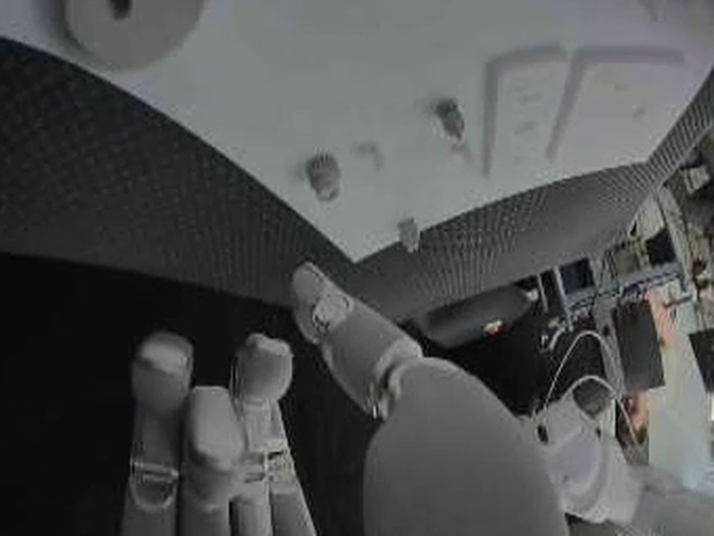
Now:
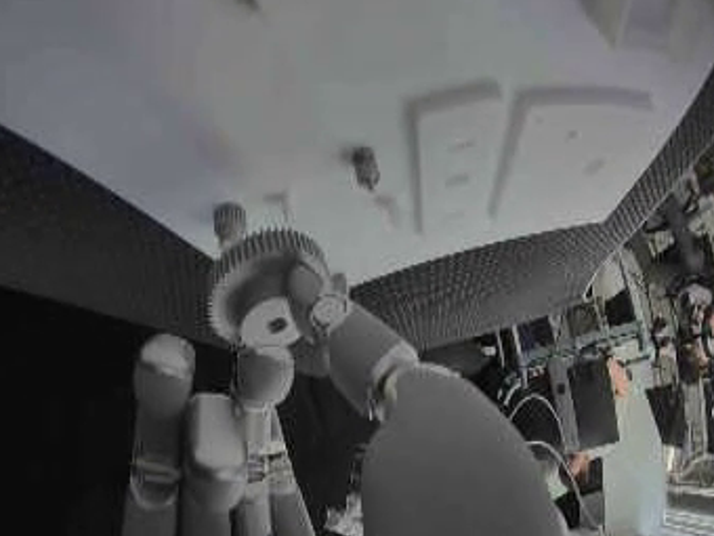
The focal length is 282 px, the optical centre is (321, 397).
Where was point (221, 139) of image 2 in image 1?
[327, 93]
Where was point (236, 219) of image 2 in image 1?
[331, 170]
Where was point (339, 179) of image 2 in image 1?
[424, 129]
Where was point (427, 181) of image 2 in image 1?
[499, 130]
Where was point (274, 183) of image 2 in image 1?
[368, 135]
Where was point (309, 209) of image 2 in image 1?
[394, 158]
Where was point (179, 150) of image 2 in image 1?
[286, 103]
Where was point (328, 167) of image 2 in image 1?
[417, 118]
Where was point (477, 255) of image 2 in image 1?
[534, 196]
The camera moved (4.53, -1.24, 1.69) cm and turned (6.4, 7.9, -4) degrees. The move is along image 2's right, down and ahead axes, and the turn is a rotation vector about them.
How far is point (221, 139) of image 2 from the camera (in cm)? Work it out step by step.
Match in image 1: (327, 93)
Lens distortion: too large to triangulate
Depth by eye ≈ 11.5 cm
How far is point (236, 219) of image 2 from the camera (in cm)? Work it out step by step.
Match in image 1: (331, 170)
Lens distortion: too large to triangulate
Depth by eye ≈ 15.9 cm
